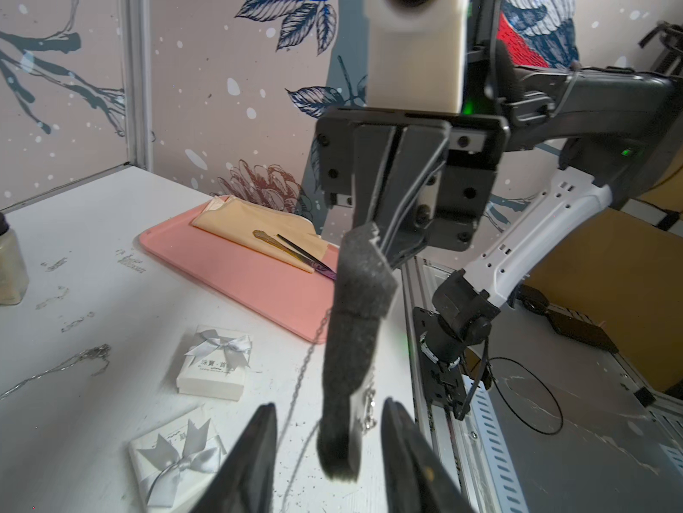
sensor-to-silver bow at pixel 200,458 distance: 28 cm
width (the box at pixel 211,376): 7 cm
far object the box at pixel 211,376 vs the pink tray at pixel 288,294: the pink tray
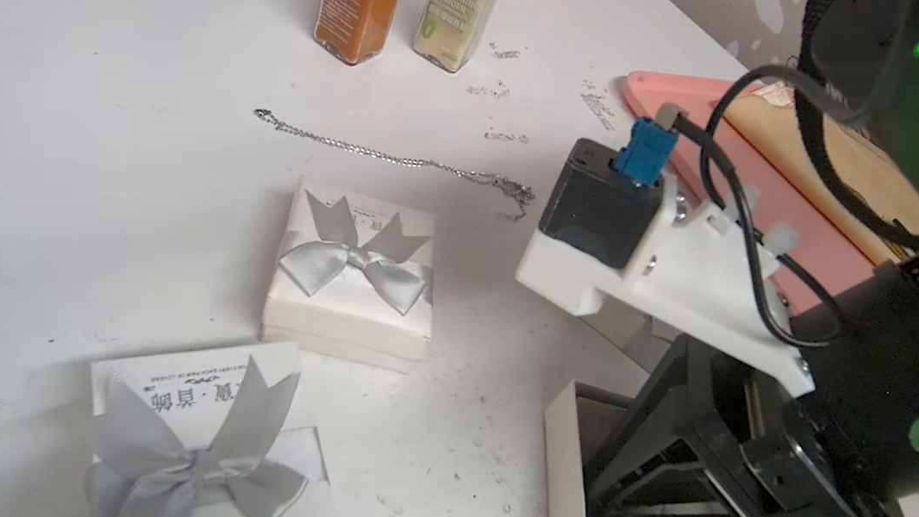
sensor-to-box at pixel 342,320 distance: 25 cm
